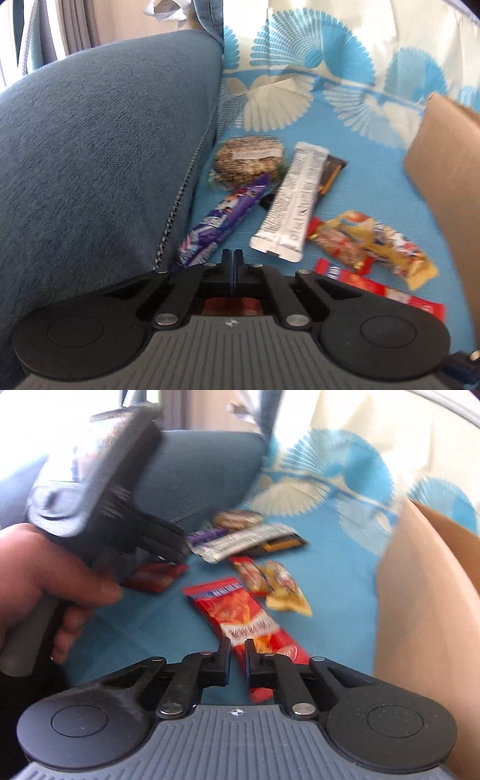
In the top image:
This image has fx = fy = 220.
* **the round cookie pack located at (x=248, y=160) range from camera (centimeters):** 23.4
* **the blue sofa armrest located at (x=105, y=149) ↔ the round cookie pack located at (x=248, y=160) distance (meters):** 0.161
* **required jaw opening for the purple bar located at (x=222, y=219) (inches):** 0.9
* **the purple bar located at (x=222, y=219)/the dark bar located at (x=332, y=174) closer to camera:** purple bar
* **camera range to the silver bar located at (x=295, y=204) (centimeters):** 18.3
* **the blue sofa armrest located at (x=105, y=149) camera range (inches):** 3.7
